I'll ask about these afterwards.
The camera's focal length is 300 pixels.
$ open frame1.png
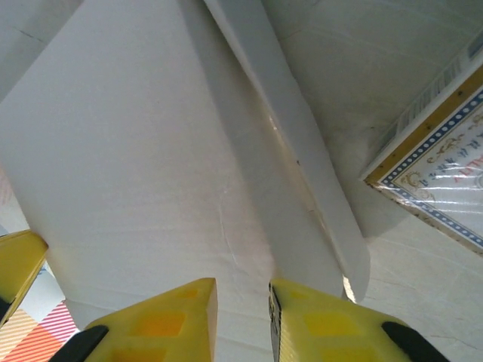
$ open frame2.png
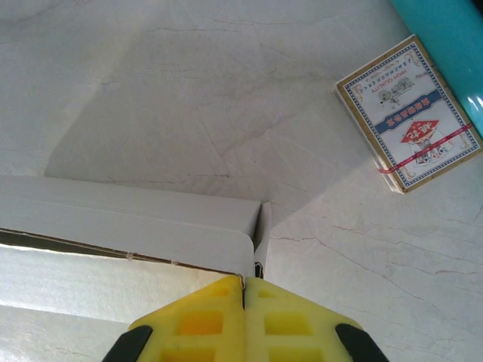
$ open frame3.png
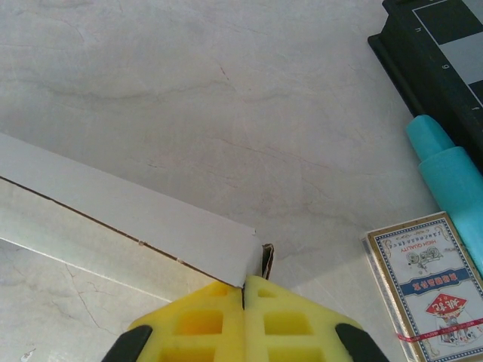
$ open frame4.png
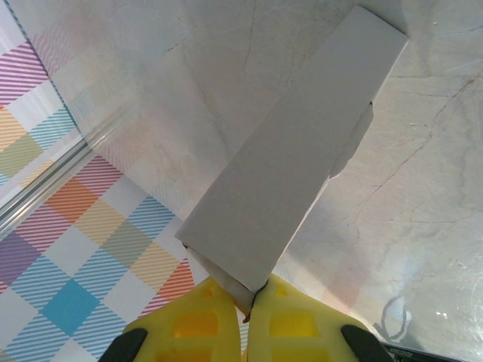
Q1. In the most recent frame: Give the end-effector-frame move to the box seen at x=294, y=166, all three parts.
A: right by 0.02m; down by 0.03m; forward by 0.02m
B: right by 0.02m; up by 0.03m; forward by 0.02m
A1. B

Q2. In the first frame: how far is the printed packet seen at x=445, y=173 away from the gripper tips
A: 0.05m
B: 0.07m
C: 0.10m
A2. B

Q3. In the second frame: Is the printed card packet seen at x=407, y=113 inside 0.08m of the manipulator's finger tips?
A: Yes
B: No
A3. B

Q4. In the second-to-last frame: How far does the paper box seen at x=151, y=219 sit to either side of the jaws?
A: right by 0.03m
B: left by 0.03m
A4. B

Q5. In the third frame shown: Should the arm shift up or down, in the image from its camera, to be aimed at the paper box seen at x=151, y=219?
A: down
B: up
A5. B

